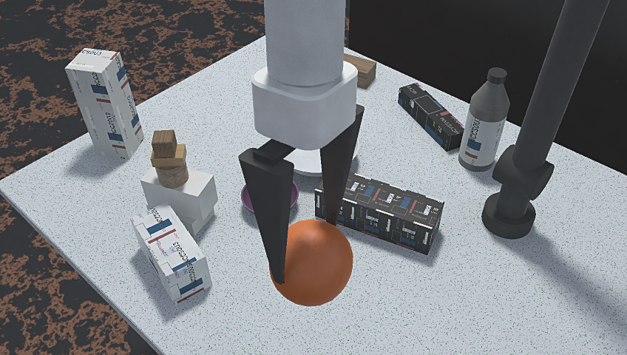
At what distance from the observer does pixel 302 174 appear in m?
1.01

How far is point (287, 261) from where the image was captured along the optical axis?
0.45 metres

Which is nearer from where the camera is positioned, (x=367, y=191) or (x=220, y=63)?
(x=367, y=191)

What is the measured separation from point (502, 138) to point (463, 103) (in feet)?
0.42

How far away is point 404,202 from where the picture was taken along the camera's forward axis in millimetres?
909

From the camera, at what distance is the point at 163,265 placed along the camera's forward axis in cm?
81.4

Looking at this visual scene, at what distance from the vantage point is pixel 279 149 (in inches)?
14.83

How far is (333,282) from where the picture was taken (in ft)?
1.49

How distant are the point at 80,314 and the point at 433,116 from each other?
1358mm

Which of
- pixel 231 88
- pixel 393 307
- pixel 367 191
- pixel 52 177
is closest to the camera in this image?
pixel 393 307

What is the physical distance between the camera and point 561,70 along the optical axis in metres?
0.74

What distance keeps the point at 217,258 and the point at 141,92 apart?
6.537 ft

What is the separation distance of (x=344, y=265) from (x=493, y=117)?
0.60 m

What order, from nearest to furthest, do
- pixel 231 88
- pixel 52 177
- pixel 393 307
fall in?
pixel 393 307, pixel 52 177, pixel 231 88

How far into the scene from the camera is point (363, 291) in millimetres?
867

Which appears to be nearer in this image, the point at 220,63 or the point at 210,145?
the point at 210,145

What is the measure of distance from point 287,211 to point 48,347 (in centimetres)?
165.9

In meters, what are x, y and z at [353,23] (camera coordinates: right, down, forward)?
(0.117, -0.457, 1.674)

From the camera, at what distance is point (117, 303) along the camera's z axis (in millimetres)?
856

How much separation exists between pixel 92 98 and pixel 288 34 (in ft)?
2.48

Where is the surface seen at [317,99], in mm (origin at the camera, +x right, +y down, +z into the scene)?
(3, -49, 353)

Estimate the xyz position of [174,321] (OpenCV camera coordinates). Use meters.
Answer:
(-0.205, 0.212, 0.833)

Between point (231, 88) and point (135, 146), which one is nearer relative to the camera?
point (135, 146)
